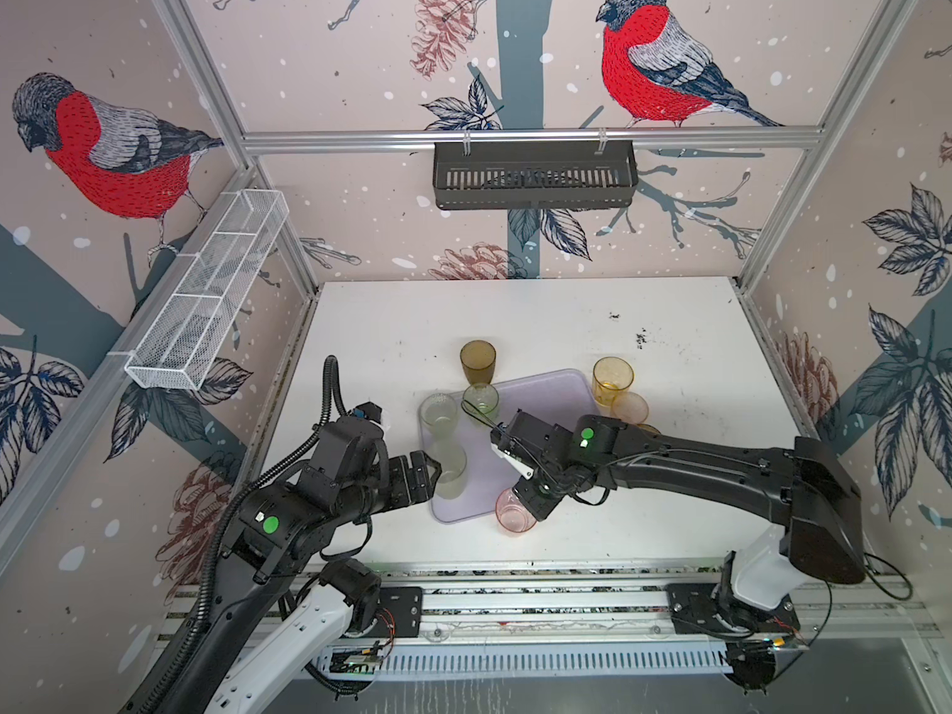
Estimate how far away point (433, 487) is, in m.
0.620
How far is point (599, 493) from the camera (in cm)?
55.1
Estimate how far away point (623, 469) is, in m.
0.515
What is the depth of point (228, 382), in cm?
92.8
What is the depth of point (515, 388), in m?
1.013
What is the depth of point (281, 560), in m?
0.430
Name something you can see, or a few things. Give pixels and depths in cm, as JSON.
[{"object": "pale green textured glass", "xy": [440, 411], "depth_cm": 93.0}, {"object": "white wire mesh shelf", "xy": [188, 330], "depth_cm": 73.6}]
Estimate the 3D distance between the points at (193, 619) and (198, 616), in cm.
1.4
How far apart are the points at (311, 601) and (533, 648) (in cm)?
35.0
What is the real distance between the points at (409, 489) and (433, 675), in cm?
33.8
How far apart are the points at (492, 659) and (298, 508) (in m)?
0.456
